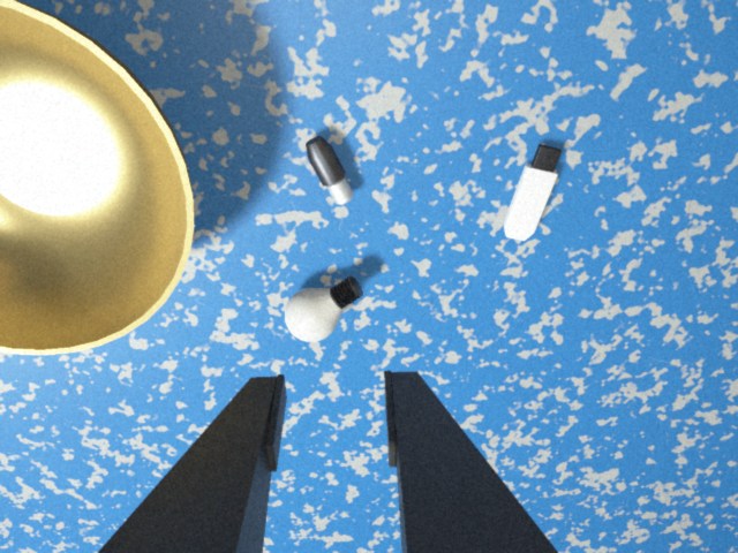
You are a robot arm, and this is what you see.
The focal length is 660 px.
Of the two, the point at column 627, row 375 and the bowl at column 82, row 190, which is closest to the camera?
The bowl at column 82, row 190.
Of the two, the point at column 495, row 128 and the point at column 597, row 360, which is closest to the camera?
The point at column 495, row 128.
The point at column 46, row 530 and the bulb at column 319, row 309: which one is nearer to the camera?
The bulb at column 319, row 309.
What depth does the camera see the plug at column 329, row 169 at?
0.335 metres.
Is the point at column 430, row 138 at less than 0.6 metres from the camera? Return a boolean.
True
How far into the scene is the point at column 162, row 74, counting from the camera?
0.321 metres.
